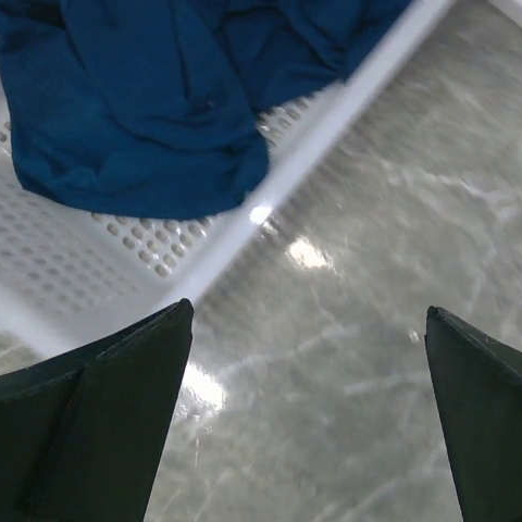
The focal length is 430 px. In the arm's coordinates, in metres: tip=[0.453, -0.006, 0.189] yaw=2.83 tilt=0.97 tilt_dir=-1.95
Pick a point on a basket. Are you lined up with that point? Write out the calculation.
Basket: pixel (69, 276)
Where the gripper would land, going straight down: (297, 306)
Gap right in the picture ≈ -0.142 m
Gap up in the picture ≈ 0.017 m
Picture right, in the arm's axes = (cos(yaw), sin(yaw)) = (cos(2.83), sin(2.83)) = (-0.952, 0.307)
Picture up, in the arm's axes = (-sin(yaw), cos(yaw)) = (-0.307, -0.952)
Move = gap right × picture right + gap up × picture up = -0.142 × (-0.952, 0.307) + 0.017 × (-0.307, -0.952) = (0.130, -0.060) m
Goal = tip + move = (0.453, -0.006) + (0.130, -0.060) = (0.583, -0.066) m
Distance to move = √(0.130² + (-0.060)²) = 0.143 m
Lined up (within 0.02 m)? 0.143 ≥ 0.02, so no
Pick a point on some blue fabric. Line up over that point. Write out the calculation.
Blue fabric: pixel (136, 97)
Where the gripper would land, going straight down: (297, 306)
Gap right in the picture ≈ -0.107 m
Gap up in the picture ≈ 0.133 m
Picture right, in the arm's axes = (cos(yaw), sin(yaw)) = (cos(2.83), sin(2.83)) = (-0.952, 0.307)
Picture up, in the arm's axes = (-sin(yaw), cos(yaw)) = (-0.307, -0.952)
Move = gap right × picture right + gap up × picture up = -0.107 × (-0.952, 0.307) + 0.133 × (-0.307, -0.952) = (0.061, -0.159) m
Goal = tip + move = (0.453, -0.006) + (0.061, -0.159) = (0.514, -0.165) m
Distance to move = √(0.061² + (-0.159)²) = 0.170 m
Lined up before the move (within 0.02 m)? 0.170 ≥ 0.02, so no
